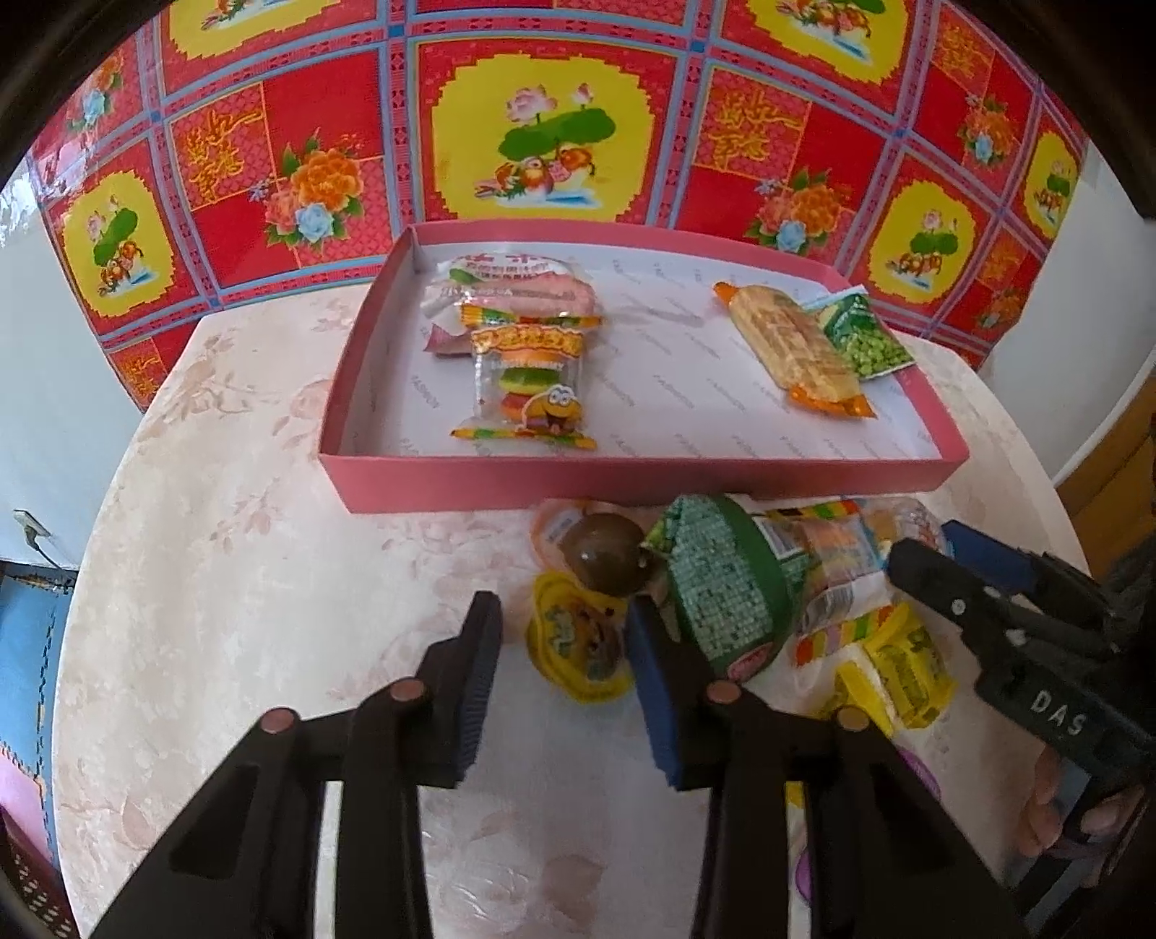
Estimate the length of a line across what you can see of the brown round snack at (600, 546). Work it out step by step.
True size ~ 2.9 cm
Edges: (574, 521), (644, 587)
Size in pixels = sqrt((644 - 574)**2 + (587 - 521)**2) = 96 px
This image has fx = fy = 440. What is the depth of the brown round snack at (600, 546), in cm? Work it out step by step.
Distance from the camera = focal length * true size / size in pixels = 440 * 2.9 / 96 = 13.3 cm
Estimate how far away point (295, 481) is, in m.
0.149
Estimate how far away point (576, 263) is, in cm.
23.8
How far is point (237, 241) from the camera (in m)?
0.183
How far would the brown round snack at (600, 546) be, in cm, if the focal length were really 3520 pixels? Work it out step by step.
Distance from the camera = focal length * true size / size in pixels = 3520 * 2.9 / 96 = 106.3 cm
